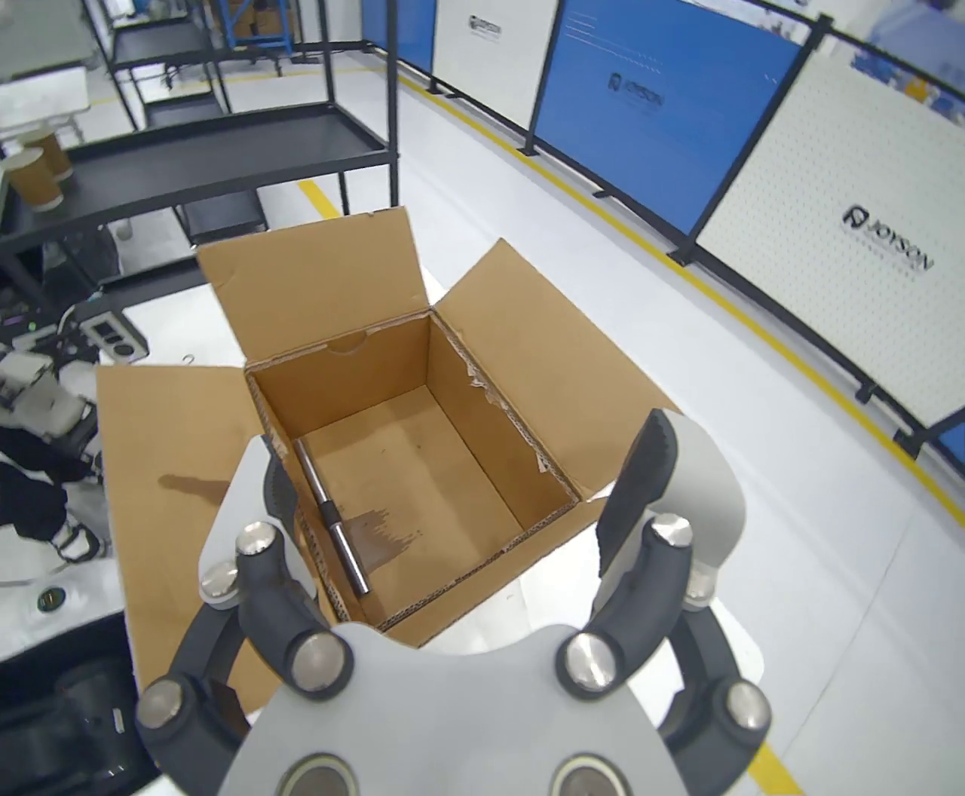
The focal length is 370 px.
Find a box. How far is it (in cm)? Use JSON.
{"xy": [464, 430], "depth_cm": 51.8}
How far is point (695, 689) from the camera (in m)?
0.07
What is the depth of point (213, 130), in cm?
83.3
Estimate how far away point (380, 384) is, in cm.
52.7
